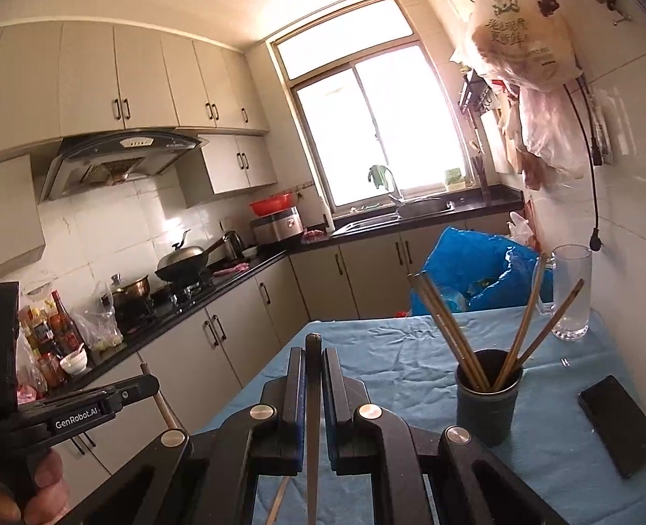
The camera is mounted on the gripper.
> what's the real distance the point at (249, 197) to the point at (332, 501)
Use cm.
240.5 cm
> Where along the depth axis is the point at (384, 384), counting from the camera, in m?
0.444 m
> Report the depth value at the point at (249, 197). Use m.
2.400 m
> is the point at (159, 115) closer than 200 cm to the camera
yes
